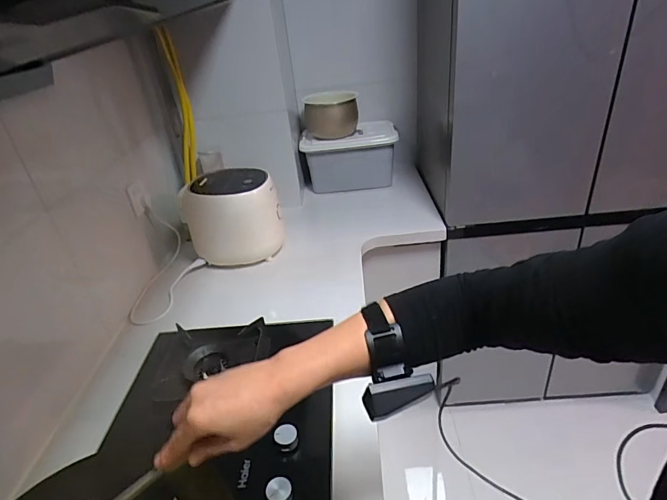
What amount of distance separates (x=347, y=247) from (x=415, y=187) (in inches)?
17.57

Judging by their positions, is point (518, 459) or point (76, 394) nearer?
point (76, 394)

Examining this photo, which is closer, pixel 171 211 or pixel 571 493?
pixel 171 211

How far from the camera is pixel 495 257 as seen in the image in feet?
4.720

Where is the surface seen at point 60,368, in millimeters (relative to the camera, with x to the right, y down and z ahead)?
(-704, 305, 1075)

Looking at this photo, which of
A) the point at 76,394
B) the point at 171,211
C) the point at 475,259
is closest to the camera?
the point at 76,394

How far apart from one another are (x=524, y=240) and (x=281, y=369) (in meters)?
1.208

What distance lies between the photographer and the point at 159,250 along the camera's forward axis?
1398 millimetres

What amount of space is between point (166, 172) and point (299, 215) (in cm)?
46.7

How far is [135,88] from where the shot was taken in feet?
3.987

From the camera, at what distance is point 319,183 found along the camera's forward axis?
1.702 metres

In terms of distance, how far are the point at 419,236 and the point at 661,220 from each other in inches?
43.59

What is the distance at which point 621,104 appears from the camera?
1.172 m

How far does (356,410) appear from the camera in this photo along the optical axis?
72.3 centimetres

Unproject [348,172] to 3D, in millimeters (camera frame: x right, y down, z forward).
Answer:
(60, -308, 1648)

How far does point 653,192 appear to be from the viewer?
4.401ft

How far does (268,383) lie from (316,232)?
1127 millimetres

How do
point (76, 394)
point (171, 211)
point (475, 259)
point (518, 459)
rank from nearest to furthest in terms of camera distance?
1. point (76, 394)
2. point (171, 211)
3. point (475, 259)
4. point (518, 459)

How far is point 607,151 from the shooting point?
1232 mm

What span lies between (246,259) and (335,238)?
38.8 cm

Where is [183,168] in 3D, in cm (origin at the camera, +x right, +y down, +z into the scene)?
(-50.1, -27.3, 139.5)

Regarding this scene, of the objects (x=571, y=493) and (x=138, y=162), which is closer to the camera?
(x=138, y=162)

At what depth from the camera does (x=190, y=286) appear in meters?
1.258
